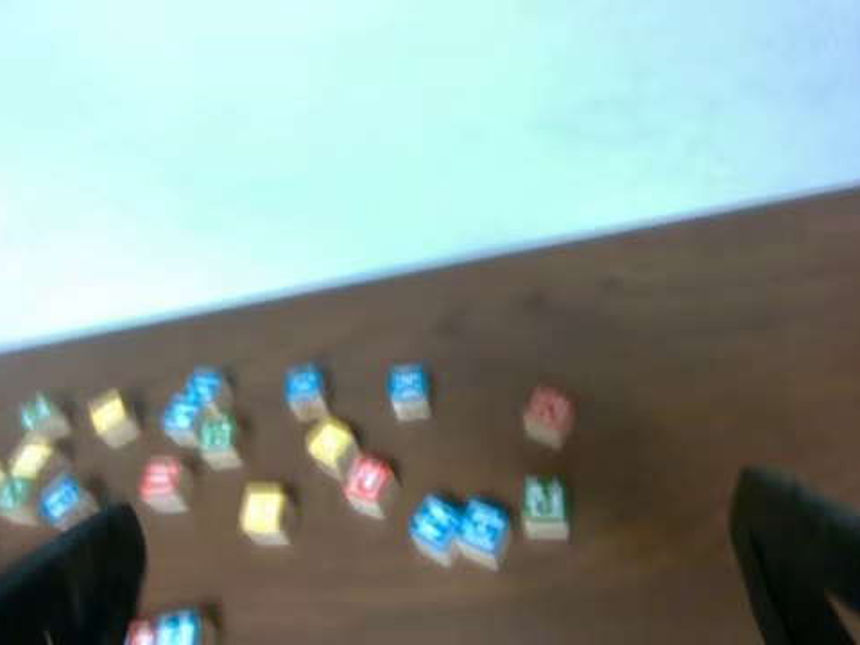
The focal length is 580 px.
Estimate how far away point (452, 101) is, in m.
0.516
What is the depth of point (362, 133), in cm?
53.0
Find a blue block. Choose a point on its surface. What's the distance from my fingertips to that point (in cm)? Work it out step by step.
Where the fingertips would meet: at (416, 533), depth: about 9.5 cm
Blue block: at (484, 527), depth: about 41.4 cm
Forward = object depth - fingertip depth = 41.4 - 9.5 = 31.9 cm
Right of the fingertips: about 4.8 cm
Down from the fingertips: about 11.3 cm
Straight-line distance = sqrt(forward^2 + right^2 + down^2) = sqrt(31.9^2 + 4.8^2 + 11.3^2) = 34.2 cm
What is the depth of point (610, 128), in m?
0.554
